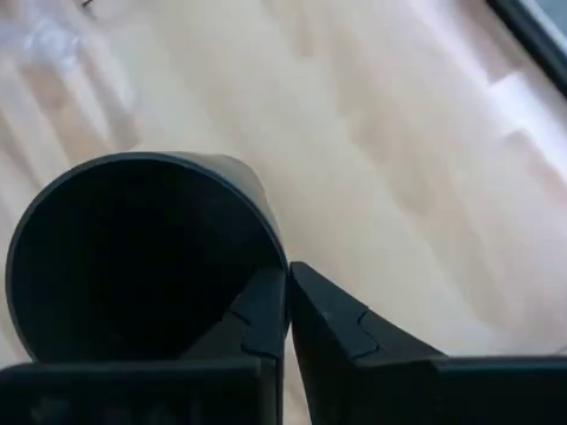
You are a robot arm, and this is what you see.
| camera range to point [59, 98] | 45.4 centimetres |
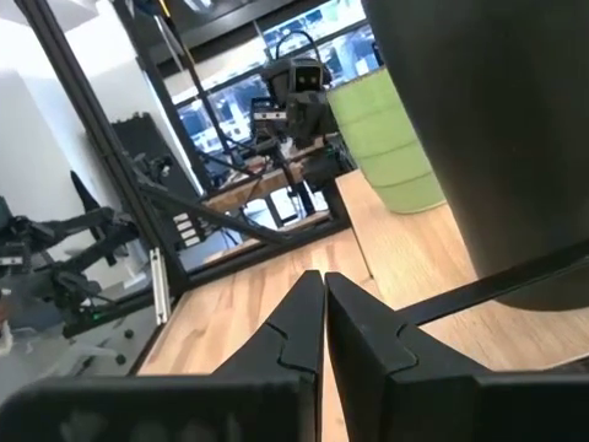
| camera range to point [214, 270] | 82.2 centimetres |
